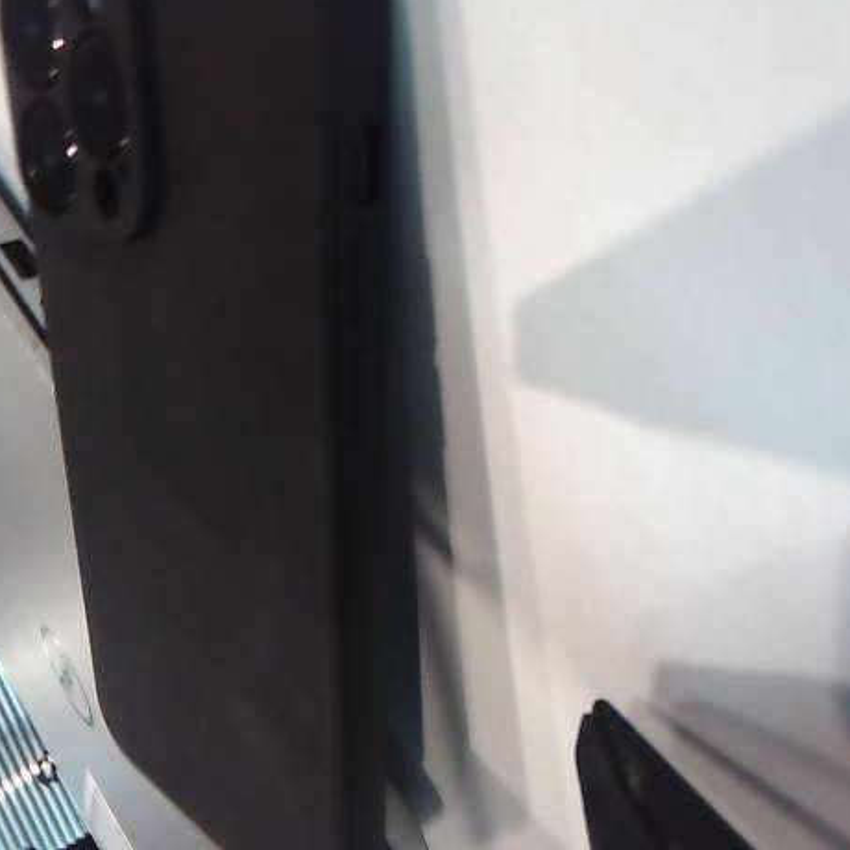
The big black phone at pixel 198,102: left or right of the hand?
Easy: left.
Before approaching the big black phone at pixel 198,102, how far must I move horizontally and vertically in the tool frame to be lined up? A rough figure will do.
Shift 1 centimeter left and 6 centimeters up.
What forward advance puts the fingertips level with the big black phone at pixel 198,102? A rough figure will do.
Estimated 6 centimeters.
